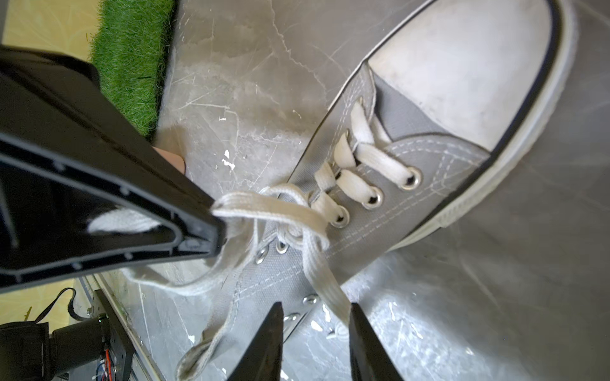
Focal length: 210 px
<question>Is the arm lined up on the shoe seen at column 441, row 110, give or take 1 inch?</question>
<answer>No.</answer>
